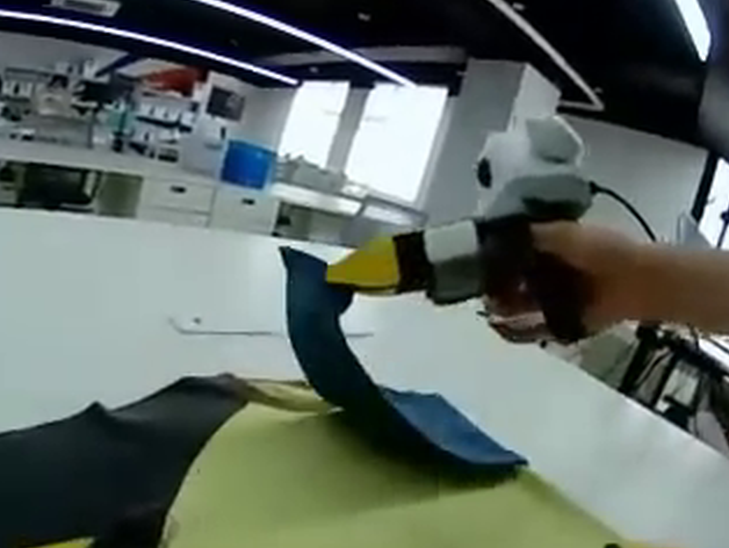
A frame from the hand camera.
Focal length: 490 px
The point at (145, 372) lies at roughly 40 centimetres from the camera.
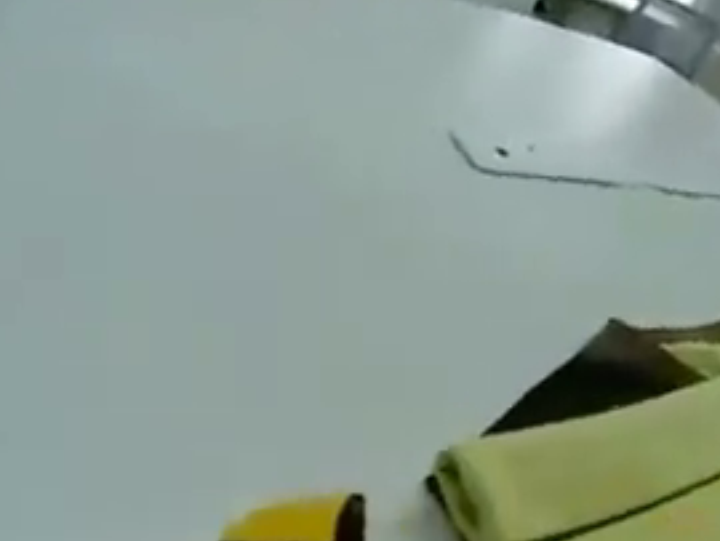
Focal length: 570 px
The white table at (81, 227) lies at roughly 23 centimetres from the camera.
